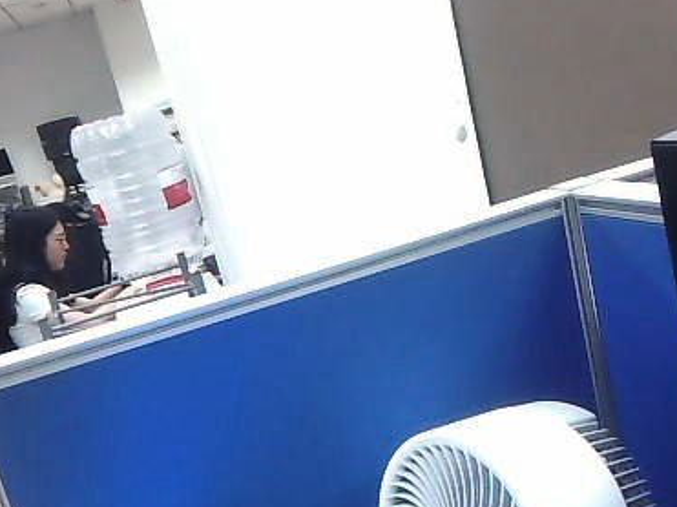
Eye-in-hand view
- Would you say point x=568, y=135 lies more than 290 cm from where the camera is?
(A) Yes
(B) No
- B
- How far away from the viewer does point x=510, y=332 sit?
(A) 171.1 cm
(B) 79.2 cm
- B
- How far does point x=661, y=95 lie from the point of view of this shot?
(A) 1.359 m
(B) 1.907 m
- B
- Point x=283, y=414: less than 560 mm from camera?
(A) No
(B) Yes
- A
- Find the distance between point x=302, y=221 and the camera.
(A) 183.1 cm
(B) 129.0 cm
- A
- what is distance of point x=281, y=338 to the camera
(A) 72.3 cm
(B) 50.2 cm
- A
